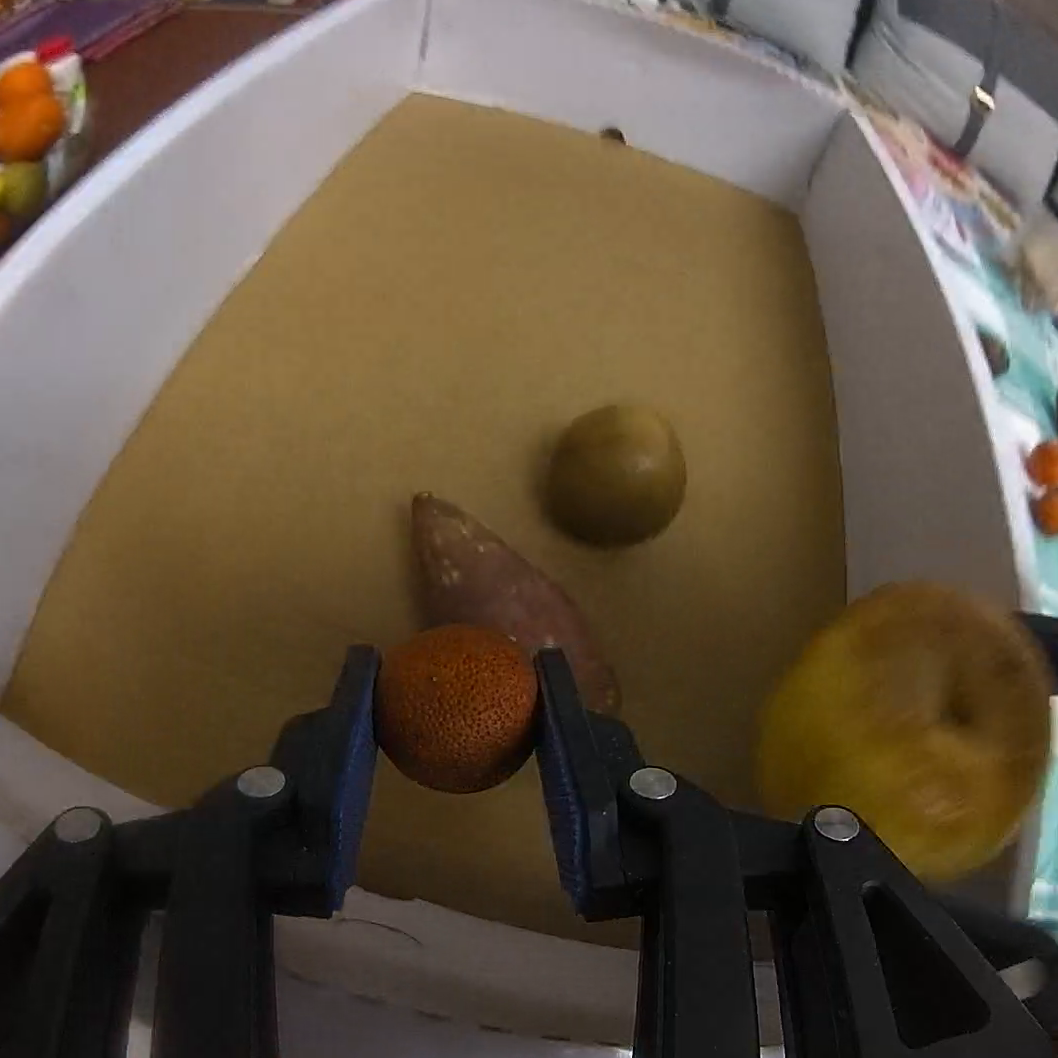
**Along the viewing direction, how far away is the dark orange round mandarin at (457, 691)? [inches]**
Maybe 4.3in.

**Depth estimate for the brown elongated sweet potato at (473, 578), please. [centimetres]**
Depth: 17.1cm.

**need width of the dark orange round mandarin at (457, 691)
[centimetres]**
2.9cm wide.

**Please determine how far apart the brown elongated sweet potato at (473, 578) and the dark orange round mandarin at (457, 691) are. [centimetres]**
~6.5cm

